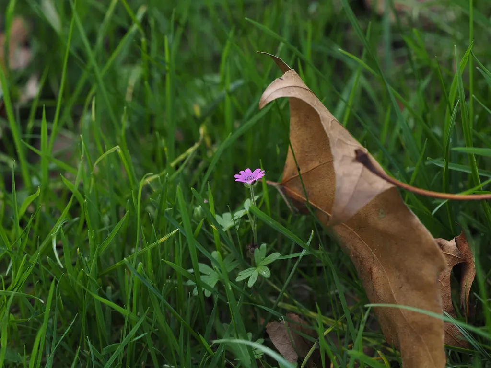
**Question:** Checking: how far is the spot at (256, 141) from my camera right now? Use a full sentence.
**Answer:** From the viewpoint of this photo, the spot at (256, 141) is 383 mm away.

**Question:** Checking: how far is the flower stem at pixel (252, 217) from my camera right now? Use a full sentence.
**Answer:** From the viewpoint of this photo, the flower stem at pixel (252, 217) is 321 mm away.

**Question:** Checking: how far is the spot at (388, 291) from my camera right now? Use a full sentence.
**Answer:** From the viewpoint of this photo, the spot at (388, 291) is 276 mm away.

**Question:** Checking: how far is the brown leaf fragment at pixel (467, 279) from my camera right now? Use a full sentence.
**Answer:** From the viewpoint of this photo, the brown leaf fragment at pixel (467, 279) is 291 mm away.

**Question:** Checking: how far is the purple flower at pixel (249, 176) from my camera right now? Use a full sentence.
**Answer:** From the viewpoint of this photo, the purple flower at pixel (249, 176) is 300 mm away.

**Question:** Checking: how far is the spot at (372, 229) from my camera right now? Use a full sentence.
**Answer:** From the viewpoint of this photo, the spot at (372, 229) is 281 mm away.

